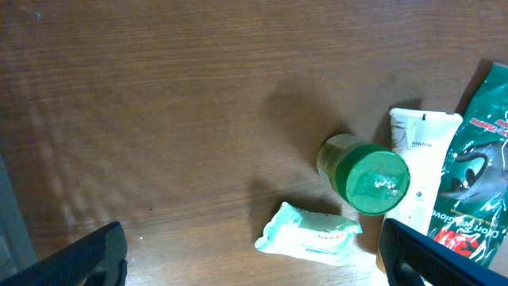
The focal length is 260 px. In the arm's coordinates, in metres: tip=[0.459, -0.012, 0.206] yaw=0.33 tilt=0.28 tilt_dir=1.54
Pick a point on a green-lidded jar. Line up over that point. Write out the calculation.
Green-lidded jar: at (363, 171)
Spot straight below the gripper: (235, 137)
Error right in the picture ≈ 0.117 m
Error up in the picture ≈ -0.018 m
Picture right, in the arm's axes = (cos(yaw), sin(yaw)) = (cos(0.33), sin(0.33)) = (0.946, 0.324)
Picture up, in the arm's axes = (-sin(yaw), cos(yaw)) = (-0.324, 0.946)
Move = error right × picture right + error up × picture up = 0.117 × (0.946, 0.324) + (-0.018) × (-0.324, 0.946) = (0.117, 0.021) m
New position = tip + move = (0.459, -0.012) + (0.117, 0.021) = (0.576, 0.009) m
Distance to move = √(0.117² + 0.021²) = 0.119 m
Lined up before moving (within 0.02 m)? 0.119 ≥ 0.02, so no
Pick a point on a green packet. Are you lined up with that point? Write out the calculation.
Green packet: at (470, 214)
Spot straight below the gripper: (235, 137)
Error right in the picture ≈ 0.313 m
Error up in the picture ≈ -0.102 m
Picture right, in the arm's axes = (cos(yaw), sin(yaw)) = (cos(0.33), sin(0.33)) = (0.946, 0.324)
Picture up, in the arm's axes = (-sin(yaw), cos(yaw)) = (-0.324, 0.946)
Move = error right × picture right + error up × picture up = 0.313 × (0.946, 0.324) + (-0.102) × (-0.324, 0.946) = (0.329, 0.005) m
New position = tip + move = (0.459, -0.012) + (0.329, 0.005) = (0.788, -0.007) m
Distance to move = √(0.329² + 0.005²) = 0.329 m
Lined up (within 0.02 m)? 0.329 ≥ 0.02, so no
